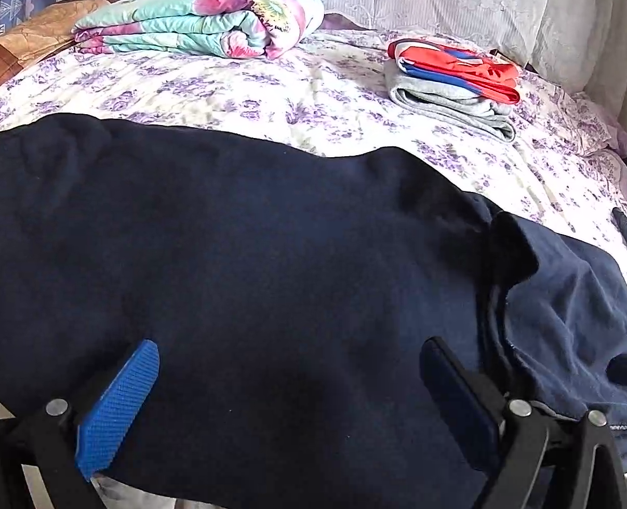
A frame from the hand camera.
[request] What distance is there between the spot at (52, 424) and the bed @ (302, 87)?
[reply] 417 millimetres
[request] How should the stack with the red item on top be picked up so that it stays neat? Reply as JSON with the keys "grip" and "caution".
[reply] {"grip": "Support the whole stack from underneath and keep it level", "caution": "Don't pull on just the top item, or the stack may slide apart or unfold"}
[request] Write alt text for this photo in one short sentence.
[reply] A gripper reaches over dark navy fabric spread on a flowered bed, with folded cloth items behind it.
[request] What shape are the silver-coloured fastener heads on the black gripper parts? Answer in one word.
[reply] Round
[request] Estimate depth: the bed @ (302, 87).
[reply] 374 millimetres
